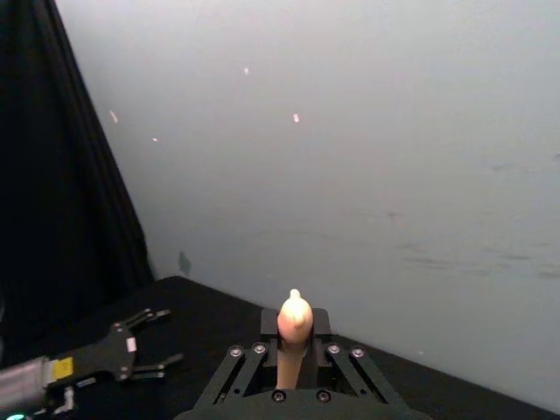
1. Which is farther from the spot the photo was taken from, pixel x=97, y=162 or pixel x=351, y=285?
Pixel x=97, y=162.
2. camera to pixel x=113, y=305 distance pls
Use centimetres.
85.0 cm.
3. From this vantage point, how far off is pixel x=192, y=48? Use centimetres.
59.1 cm.
